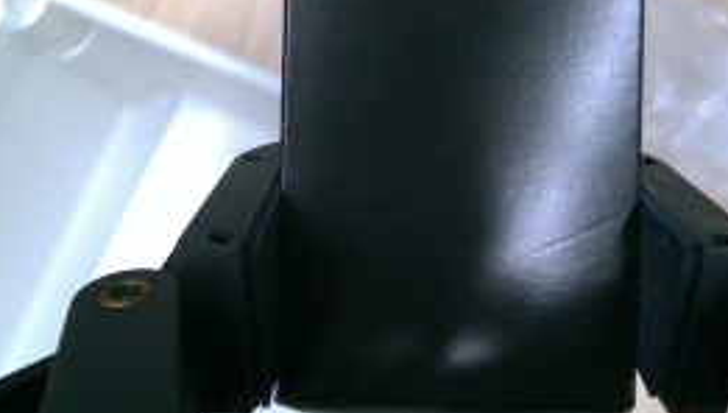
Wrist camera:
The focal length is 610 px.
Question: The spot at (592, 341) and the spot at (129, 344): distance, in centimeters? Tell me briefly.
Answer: The real-world distance between the spot at (592, 341) and the spot at (129, 344) is approximately 6.4 cm.

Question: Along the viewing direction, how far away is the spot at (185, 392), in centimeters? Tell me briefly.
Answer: The depth of the spot at (185, 392) is 6.4 cm.

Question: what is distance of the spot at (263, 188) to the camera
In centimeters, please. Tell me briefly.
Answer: The spot at (263, 188) sits 9.2 cm from the camera.

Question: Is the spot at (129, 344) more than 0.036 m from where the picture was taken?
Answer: Yes

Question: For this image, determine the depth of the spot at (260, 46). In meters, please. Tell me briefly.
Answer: Seen from the camera, the spot at (260, 46) lies at a depth of 0.283 m.

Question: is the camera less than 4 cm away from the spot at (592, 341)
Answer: No

